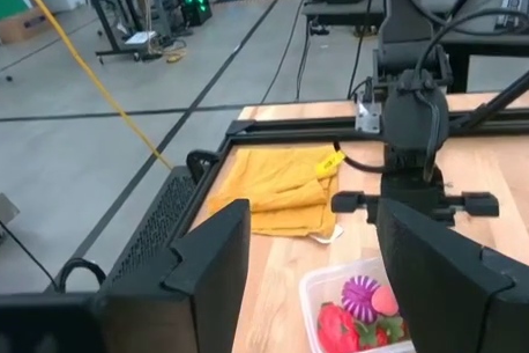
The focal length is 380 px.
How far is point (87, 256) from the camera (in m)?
1.909
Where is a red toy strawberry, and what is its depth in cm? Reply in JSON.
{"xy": [337, 331], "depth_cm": 42.3}
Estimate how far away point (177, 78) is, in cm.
372.8
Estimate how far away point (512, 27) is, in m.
0.932
